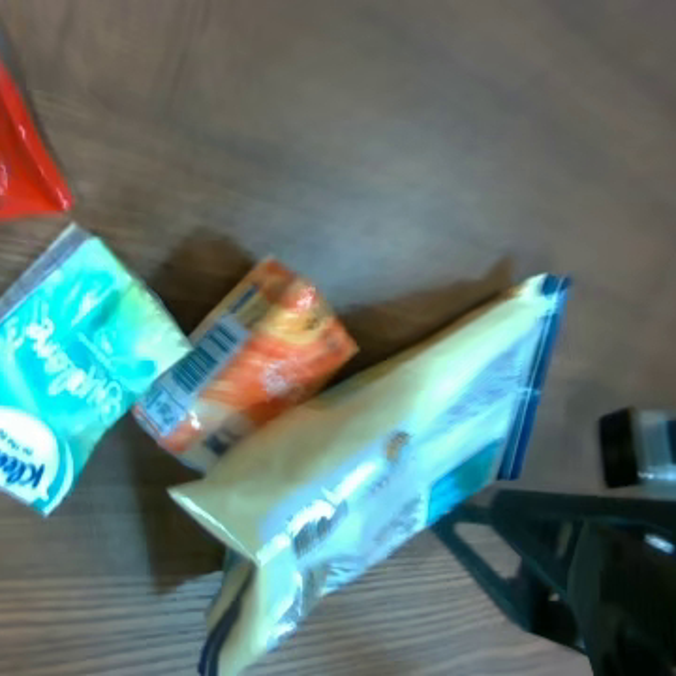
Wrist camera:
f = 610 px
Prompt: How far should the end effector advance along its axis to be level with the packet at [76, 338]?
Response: ~8.8 cm

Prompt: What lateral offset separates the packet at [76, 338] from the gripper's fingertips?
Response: 5.5 cm to the left

